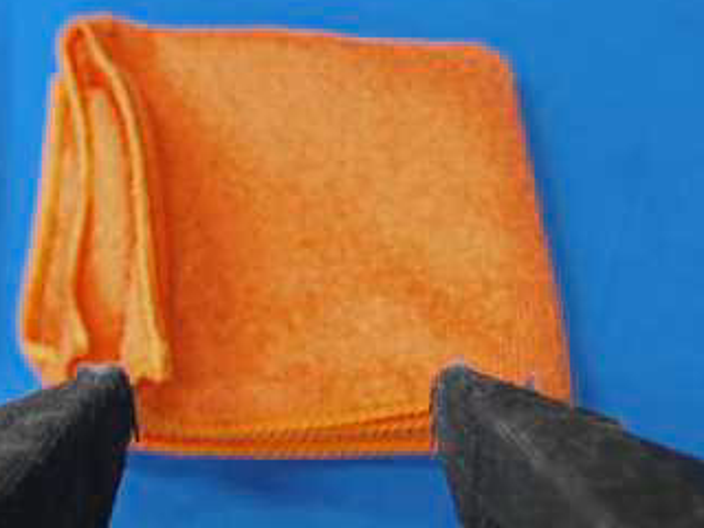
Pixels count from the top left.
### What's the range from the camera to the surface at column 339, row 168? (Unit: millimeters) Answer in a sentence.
The depth at the surface at column 339, row 168 is 423 millimeters.

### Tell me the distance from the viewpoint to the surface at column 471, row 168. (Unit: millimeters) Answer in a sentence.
Along the camera's viewing axis, the surface at column 471, row 168 is 421 millimeters out.

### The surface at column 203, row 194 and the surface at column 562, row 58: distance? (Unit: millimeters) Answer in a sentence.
From the surface at column 203, row 194 to the surface at column 562, row 58 it is 133 millimeters.

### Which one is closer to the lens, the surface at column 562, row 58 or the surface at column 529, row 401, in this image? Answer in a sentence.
Of the two, the surface at column 562, row 58 and the surface at column 529, row 401, the one nearest the camera is the surface at column 529, row 401.

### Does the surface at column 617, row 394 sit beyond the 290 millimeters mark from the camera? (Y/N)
Y

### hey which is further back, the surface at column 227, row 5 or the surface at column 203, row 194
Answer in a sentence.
Between the surface at column 227, row 5 and the surface at column 203, row 194, the object deeper in the scene is the surface at column 227, row 5.

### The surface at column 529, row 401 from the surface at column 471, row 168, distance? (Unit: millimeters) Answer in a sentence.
From the surface at column 529, row 401 to the surface at column 471, row 168 it is 289 millimeters.

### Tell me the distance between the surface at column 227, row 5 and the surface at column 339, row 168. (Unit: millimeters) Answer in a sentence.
The direct distance between the surface at column 227, row 5 and the surface at column 339, row 168 works out to 98 millimeters.

